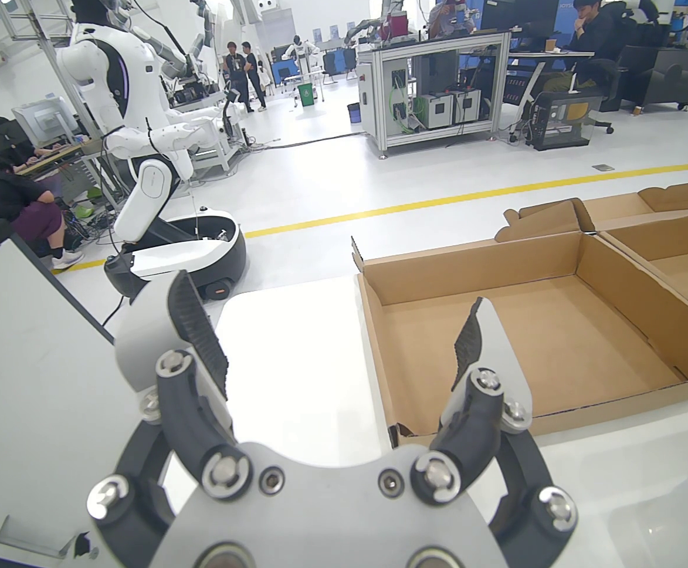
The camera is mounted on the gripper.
(1) Are the camera and point [212, 448] less than 0.04 metres apart? Write 1 for yes and 0 for no.
Solution: 0
(2) What's the z-distance of point [82, 63] from the camera?
Solution: About 0.820 metres.
(3) How far back from the lens is point [433, 105]?
Solution: About 2.654 metres.
(4) Less than 0.7 metres between the lens and point [331, 342]? Write 1 for yes and 0 for no.
Solution: 1
